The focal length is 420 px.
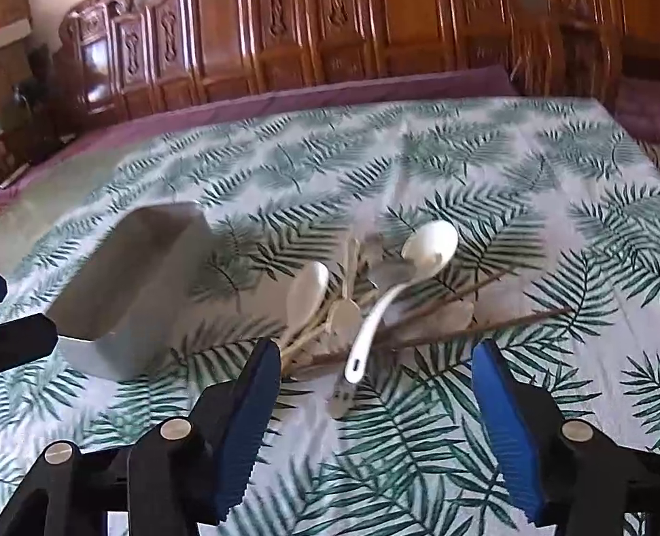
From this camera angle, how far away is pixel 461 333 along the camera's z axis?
0.994 feet

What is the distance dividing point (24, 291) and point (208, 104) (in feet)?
3.770

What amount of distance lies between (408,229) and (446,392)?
0.647ft

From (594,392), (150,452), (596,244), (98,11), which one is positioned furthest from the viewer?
(98,11)

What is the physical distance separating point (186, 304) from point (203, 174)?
309 mm

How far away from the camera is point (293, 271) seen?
407mm

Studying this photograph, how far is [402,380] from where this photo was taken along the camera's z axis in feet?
0.940

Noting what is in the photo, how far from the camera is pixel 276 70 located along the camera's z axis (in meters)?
1.366

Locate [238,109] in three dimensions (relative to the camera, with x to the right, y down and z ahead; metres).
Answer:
(-0.313, -0.518, 1.294)

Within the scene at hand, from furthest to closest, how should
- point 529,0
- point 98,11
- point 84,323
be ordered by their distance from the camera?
point 98,11 > point 529,0 > point 84,323

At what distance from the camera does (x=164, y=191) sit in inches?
24.71

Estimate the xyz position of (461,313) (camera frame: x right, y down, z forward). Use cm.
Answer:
(10.3, 3.7, 31.8)

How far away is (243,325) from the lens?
363mm

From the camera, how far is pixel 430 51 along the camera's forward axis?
119.3 centimetres

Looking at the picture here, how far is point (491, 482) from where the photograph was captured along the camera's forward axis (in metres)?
0.213

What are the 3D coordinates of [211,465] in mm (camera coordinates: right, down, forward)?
(-24, 39, 74)

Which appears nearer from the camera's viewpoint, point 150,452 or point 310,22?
point 150,452

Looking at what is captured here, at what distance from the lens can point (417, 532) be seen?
0.200m

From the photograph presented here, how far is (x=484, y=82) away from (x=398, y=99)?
26.6cm

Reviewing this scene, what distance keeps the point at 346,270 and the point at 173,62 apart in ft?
4.911

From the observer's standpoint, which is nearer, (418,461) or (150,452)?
(150,452)

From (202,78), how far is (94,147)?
51.3 centimetres

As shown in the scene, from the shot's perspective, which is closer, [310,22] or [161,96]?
[310,22]
